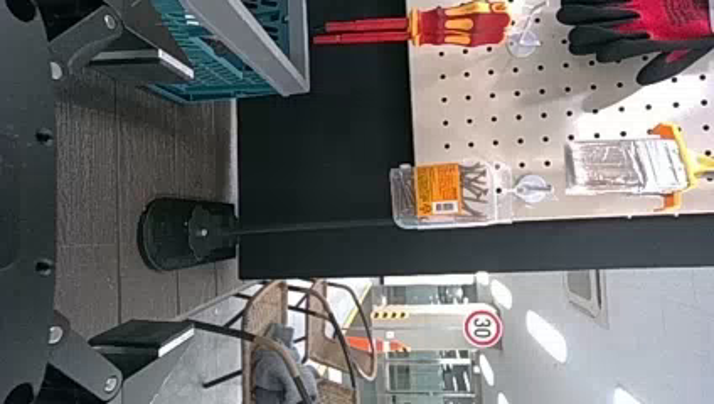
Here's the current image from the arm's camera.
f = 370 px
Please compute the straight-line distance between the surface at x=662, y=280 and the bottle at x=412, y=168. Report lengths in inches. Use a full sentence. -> I don't see any bottle in this image.
